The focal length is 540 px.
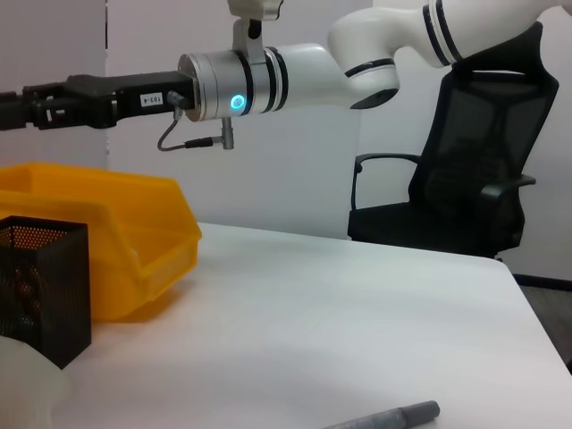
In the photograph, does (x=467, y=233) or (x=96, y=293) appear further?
(x=467, y=233)

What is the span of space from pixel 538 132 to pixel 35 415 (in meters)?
2.08

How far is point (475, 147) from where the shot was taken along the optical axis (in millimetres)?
2185

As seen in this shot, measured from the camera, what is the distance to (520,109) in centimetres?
206.5

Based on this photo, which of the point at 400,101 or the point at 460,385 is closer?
the point at 460,385

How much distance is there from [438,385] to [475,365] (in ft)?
0.19

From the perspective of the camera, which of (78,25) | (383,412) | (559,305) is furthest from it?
(559,305)

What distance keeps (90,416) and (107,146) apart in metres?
0.57

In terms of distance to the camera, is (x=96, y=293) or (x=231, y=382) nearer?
(x=231, y=382)

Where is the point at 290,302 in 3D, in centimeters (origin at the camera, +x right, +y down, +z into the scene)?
(1.2, 9.4, 59.2)

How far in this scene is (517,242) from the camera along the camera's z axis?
1988 millimetres

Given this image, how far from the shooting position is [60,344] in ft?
1.42

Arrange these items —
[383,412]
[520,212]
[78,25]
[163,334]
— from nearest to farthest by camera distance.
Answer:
1. [383,412]
2. [163,334]
3. [78,25]
4. [520,212]

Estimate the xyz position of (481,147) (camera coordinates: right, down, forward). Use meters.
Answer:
(0.798, -0.276, 2.171)

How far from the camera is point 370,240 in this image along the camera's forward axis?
6.189 ft

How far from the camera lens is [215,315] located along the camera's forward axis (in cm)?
55.1

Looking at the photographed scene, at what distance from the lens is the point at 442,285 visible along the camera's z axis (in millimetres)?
672

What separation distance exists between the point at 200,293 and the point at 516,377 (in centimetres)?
32.2

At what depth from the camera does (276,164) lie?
0.87 metres

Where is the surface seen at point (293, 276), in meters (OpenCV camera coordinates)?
(0.017, 0.074, 0.666)

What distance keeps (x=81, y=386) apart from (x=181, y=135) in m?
0.52

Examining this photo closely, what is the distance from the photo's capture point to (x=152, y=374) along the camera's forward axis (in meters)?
0.44

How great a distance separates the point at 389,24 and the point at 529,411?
1.198 ft
